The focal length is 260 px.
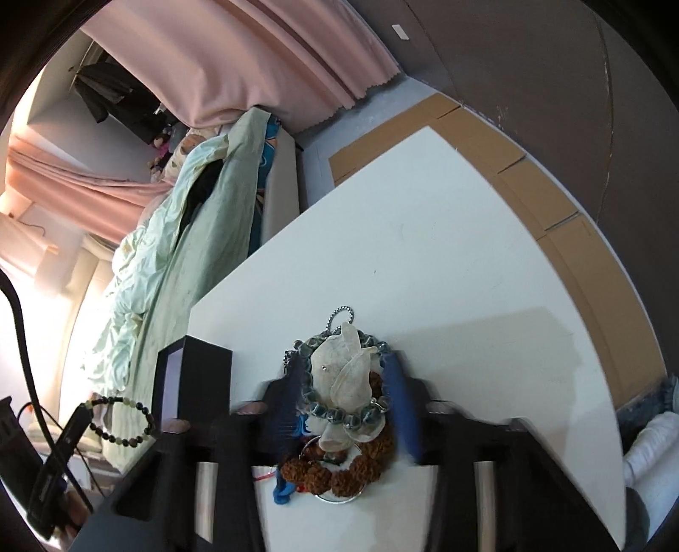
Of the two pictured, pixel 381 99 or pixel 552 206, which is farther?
pixel 381 99

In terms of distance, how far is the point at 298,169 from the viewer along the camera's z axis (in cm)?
139.5

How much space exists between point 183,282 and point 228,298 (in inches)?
11.12

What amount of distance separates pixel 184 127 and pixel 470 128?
7.726 feet

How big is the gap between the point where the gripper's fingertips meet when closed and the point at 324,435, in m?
0.043

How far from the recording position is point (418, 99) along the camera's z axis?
1.016 meters

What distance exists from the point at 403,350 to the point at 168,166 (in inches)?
82.94

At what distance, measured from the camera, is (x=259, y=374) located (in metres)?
0.229

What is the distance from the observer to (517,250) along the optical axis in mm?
126

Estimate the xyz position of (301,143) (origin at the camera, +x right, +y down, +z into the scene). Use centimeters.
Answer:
(-26.9, -98.0, 150.5)

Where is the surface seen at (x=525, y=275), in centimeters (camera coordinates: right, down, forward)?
(10.0, -0.9, 11.8)

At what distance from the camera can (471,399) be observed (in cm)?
11.6

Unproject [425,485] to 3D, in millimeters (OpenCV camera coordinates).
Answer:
(45, 105, 109)

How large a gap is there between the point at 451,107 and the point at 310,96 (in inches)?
32.76

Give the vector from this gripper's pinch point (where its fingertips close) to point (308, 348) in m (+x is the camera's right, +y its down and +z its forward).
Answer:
(-0.022, -0.003, 0.025)

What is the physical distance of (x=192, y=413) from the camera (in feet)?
0.660

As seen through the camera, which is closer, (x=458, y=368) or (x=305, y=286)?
(x=458, y=368)

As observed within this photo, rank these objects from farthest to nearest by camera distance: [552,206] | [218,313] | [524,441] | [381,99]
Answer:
[381,99] → [552,206] → [218,313] → [524,441]

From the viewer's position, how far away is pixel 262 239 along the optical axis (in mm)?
710

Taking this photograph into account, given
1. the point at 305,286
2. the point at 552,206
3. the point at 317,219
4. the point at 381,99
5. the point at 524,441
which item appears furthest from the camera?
the point at 381,99

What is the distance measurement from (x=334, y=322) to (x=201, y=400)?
6.27 inches

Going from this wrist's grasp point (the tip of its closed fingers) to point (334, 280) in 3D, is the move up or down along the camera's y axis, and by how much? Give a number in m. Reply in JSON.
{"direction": "up", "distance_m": 0.047}

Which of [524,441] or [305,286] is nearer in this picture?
[524,441]

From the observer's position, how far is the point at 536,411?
0.091 m

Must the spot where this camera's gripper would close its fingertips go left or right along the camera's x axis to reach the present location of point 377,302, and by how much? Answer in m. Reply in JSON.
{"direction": "right", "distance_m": 0.023}

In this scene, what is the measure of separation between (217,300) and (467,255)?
1.061 feet

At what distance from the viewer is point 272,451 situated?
6.7cm
